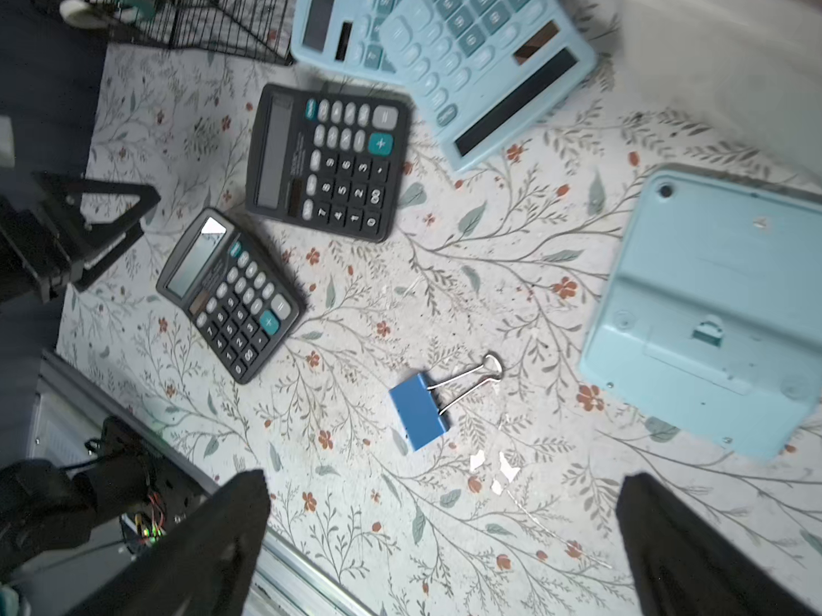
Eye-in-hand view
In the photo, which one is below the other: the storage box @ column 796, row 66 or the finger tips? the finger tips
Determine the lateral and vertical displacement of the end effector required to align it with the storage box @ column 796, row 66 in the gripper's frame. right: 11.4 cm / up: 9.1 cm
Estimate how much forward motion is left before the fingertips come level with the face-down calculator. 13.2 cm
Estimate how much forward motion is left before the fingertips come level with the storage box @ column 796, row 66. 7.7 cm
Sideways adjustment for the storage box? right: 11.4 cm
